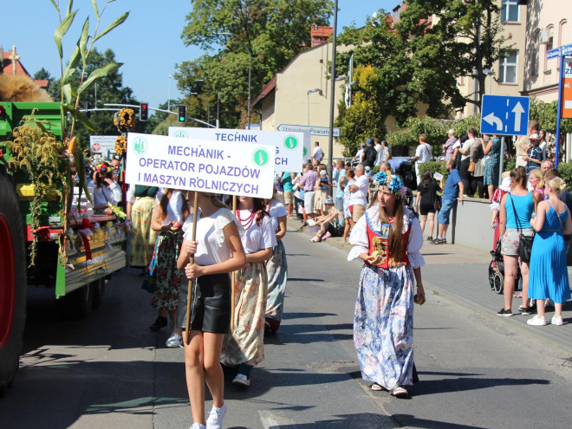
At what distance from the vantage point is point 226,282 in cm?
561

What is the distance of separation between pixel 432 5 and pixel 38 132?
42270 millimetres

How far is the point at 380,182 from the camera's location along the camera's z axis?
734 centimetres

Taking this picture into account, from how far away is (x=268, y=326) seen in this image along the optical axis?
9.47 meters

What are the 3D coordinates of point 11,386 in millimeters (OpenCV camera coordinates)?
(-2115, 1327, 6766)

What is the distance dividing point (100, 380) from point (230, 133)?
7.56ft

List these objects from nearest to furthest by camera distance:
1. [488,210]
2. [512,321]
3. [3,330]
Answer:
1. [3,330]
2. [512,321]
3. [488,210]

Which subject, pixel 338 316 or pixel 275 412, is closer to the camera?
pixel 275 412

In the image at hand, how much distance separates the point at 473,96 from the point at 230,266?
167 ft

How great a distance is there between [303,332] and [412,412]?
341 centimetres

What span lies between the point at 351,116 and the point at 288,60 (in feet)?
96.0

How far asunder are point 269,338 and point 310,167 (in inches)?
733

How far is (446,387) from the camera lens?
7.36 metres

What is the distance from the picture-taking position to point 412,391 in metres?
7.19

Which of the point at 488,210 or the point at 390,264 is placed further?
the point at 488,210

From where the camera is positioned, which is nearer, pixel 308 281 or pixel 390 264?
pixel 390 264

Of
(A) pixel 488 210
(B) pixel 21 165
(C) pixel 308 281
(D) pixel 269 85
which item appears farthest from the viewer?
(D) pixel 269 85

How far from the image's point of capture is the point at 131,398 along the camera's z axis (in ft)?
21.8

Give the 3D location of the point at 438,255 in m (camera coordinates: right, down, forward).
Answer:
(3.18, 0.85, 17.78)

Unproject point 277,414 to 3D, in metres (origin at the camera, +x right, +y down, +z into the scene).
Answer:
(-0.06, 1.47, 6.33)

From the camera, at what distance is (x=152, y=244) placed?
11082 millimetres

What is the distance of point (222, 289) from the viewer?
5573mm

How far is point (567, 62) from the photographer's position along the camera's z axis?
14517 millimetres
